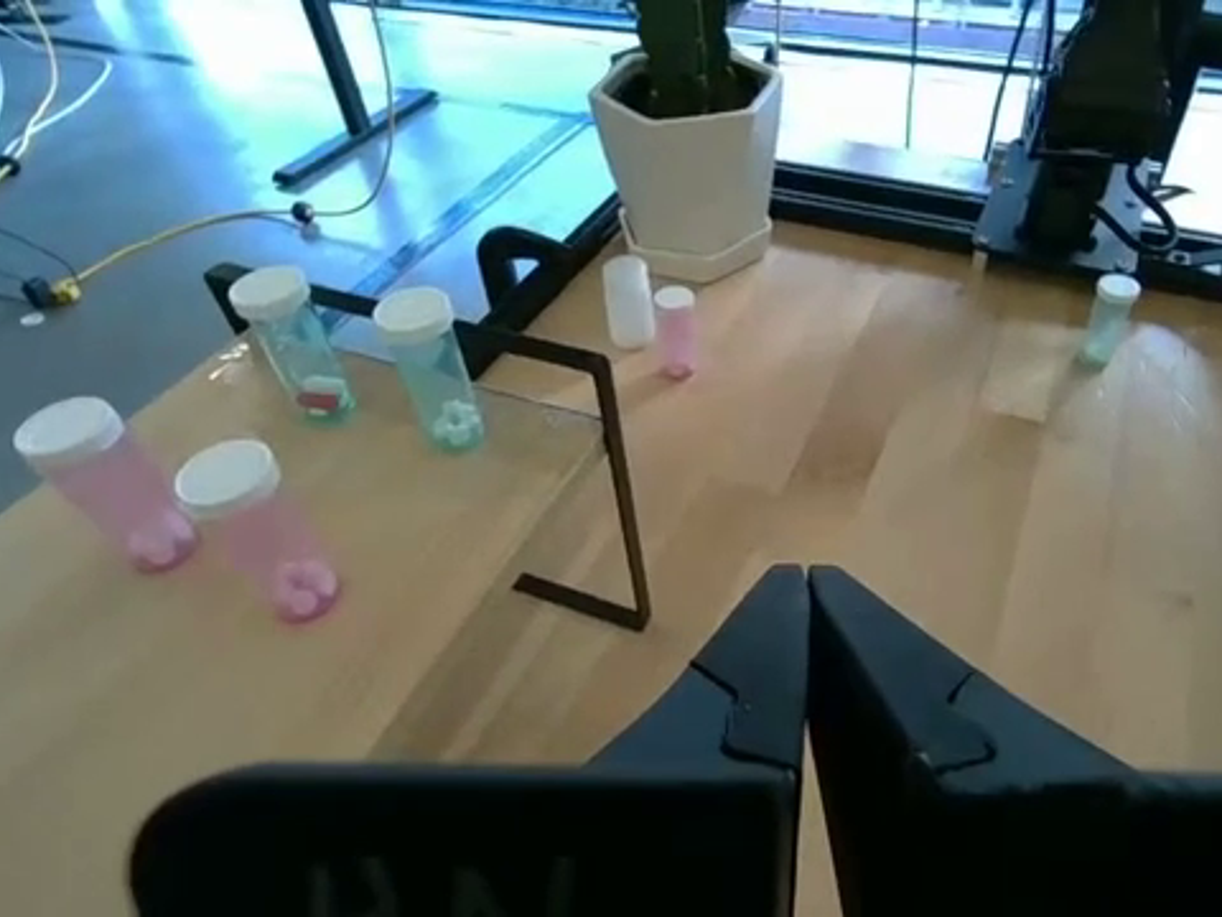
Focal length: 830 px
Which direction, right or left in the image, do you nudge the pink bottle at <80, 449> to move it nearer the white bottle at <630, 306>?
right
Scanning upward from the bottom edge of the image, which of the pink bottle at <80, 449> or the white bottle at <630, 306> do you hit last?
the white bottle
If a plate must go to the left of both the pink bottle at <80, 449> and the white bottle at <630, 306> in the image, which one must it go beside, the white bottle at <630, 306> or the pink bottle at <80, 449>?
the pink bottle
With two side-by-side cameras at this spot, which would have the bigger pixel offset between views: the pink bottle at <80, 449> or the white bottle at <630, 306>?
the pink bottle
